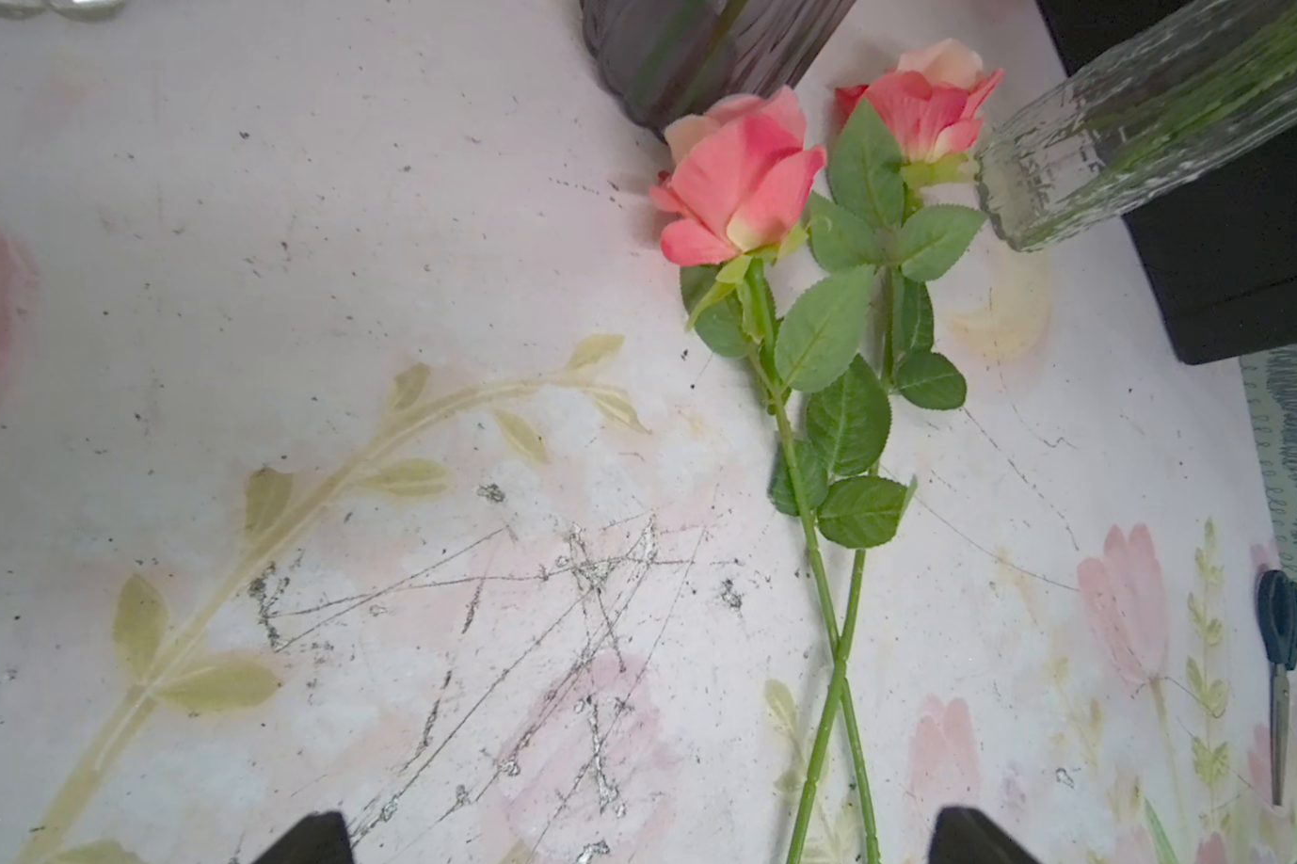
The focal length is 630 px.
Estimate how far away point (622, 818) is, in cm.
24.0
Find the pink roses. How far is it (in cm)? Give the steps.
Position in the image: (736, 185)
Edges: (659, 206), (822, 149)
Apparent size = sqrt((822 - 659)**2 + (206 - 149)**2) = 173 px
Physical size ~ 6.8 cm
Distance = focal length * physical size / apparent size = 630 * 6.8 / 173 = 24.8 cm
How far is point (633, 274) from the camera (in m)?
0.27
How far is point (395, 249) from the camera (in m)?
0.23
